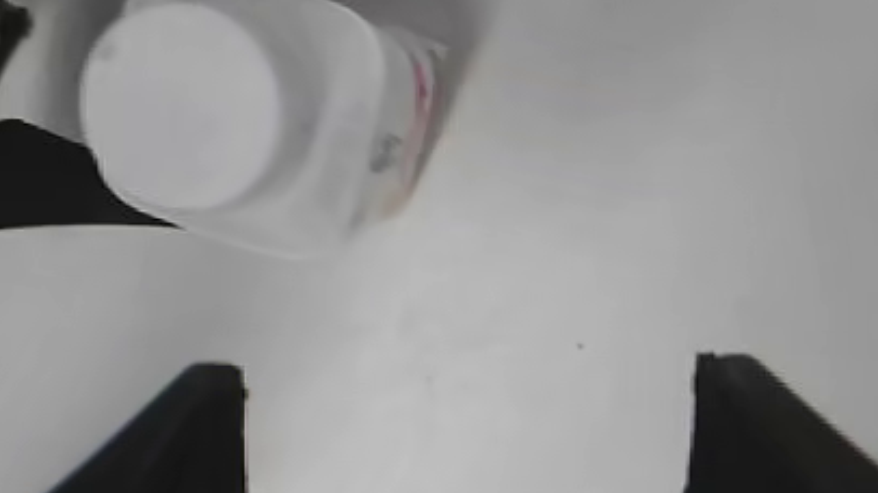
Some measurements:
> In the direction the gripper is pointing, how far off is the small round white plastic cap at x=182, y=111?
Roughly 84 mm ahead of the tips.
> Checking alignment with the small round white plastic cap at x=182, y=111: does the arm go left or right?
Going by the photo, left.
